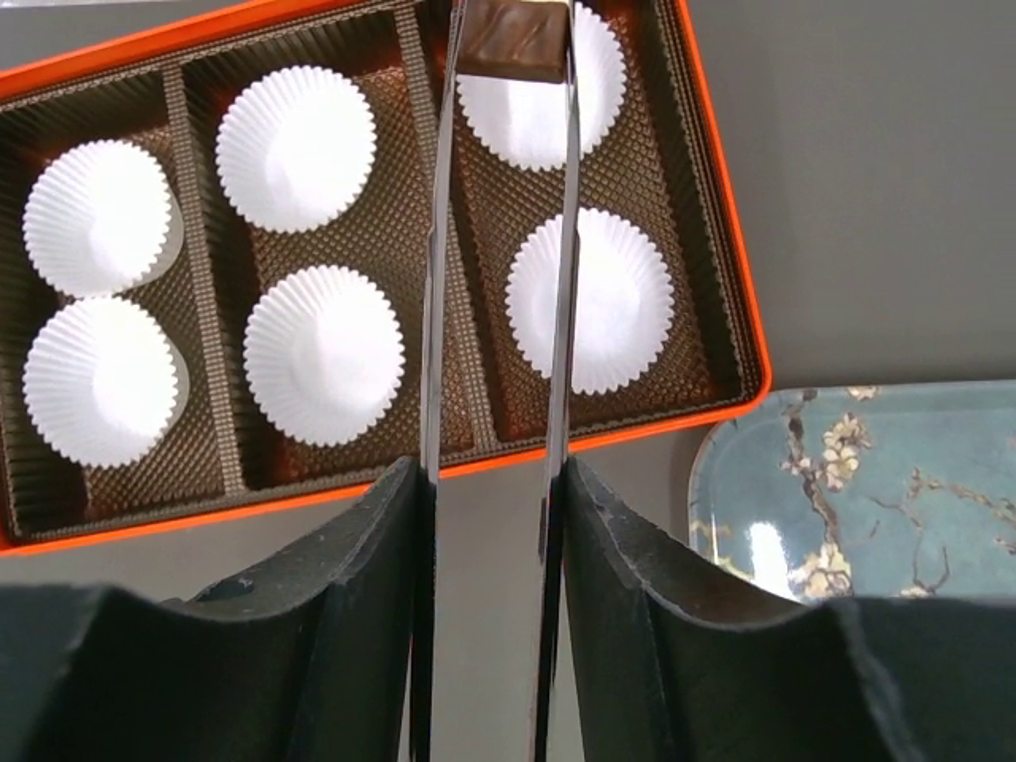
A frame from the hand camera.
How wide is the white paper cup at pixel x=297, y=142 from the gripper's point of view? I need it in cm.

7.1

